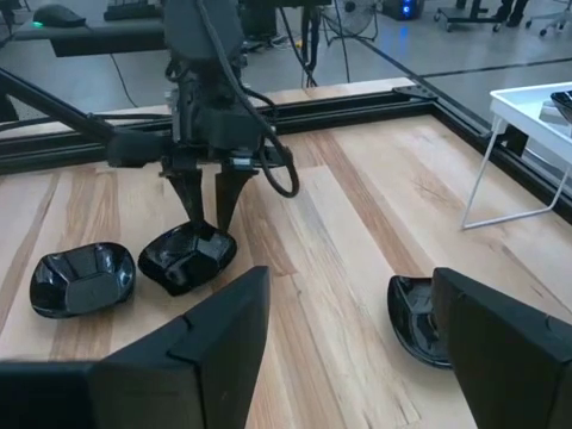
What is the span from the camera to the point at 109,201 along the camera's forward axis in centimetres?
50.0

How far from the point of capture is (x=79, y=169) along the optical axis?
0.564 meters

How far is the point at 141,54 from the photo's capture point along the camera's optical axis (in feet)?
8.103

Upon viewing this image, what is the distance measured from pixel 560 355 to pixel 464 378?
0.109 ft

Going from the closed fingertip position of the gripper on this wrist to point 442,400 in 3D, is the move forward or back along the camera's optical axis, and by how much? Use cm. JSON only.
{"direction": "forward", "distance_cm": 17.1}

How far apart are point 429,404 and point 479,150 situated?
411mm

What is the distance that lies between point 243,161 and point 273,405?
0.223 m

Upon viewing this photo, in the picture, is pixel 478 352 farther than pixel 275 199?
No

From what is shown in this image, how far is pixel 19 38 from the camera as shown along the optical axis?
895 mm

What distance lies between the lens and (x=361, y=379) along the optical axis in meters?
0.298

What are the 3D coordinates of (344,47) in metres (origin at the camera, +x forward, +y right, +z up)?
(3.768, 0.583, 1.637)

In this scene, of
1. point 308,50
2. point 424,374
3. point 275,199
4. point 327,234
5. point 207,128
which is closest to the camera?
point 424,374

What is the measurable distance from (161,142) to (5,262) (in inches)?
8.52

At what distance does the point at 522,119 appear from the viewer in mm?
307

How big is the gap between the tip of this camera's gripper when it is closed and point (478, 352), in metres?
0.038

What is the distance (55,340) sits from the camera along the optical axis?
0.344 meters

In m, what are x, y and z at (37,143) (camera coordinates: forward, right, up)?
(0.577, -0.352, 0.101)

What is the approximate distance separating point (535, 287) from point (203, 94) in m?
0.366

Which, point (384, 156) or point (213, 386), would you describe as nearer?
point (213, 386)

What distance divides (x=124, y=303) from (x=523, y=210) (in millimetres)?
454

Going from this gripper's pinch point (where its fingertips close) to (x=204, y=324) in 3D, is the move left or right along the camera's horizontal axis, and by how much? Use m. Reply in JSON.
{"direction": "left", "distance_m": 0.033}

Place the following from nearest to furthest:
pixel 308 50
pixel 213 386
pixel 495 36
pixel 213 386
pixel 308 50
pixel 495 36

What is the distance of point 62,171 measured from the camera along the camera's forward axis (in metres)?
0.562

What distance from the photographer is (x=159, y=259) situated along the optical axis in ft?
1.227

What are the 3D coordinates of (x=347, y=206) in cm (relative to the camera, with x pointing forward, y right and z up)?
(47.4, 7.6, 0.9)

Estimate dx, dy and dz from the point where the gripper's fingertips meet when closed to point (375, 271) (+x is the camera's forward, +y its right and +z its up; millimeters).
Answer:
(279, 73, -38)

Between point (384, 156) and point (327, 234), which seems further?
point (384, 156)
